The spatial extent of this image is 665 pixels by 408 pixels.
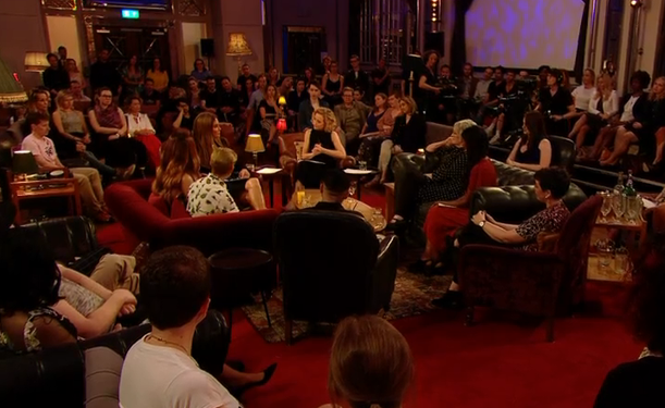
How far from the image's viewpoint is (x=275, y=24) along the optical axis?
45.3 ft

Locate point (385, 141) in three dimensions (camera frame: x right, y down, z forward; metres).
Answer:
(0.67, -0.78, 7.24)

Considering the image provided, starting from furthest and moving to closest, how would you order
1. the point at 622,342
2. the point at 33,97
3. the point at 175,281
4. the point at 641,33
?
1. the point at 641,33
2. the point at 33,97
3. the point at 622,342
4. the point at 175,281

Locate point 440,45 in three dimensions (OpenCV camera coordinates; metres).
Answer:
(2.14, -3.15, 11.39)

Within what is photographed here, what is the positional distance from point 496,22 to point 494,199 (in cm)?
757

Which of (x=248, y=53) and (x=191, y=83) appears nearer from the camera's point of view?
(x=191, y=83)

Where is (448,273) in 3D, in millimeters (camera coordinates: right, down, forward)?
(929, 555, 4548)

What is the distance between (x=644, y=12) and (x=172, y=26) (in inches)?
349

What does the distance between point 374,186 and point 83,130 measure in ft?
12.1

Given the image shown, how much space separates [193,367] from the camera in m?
1.51

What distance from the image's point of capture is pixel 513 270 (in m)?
3.41

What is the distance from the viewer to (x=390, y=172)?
22.9ft

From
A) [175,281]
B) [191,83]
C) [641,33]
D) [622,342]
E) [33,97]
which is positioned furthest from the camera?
[191,83]

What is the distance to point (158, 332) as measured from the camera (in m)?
1.60

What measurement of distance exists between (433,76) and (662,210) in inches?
230

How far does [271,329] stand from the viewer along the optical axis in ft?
11.9

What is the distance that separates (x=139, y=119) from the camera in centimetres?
751

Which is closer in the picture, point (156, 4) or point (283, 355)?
point (283, 355)

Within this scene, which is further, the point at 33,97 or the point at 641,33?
the point at 641,33

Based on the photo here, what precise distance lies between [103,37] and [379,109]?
22.3 ft

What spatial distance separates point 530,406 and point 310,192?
3443mm

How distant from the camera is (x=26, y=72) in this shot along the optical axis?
10.6m

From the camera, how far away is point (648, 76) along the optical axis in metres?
7.07
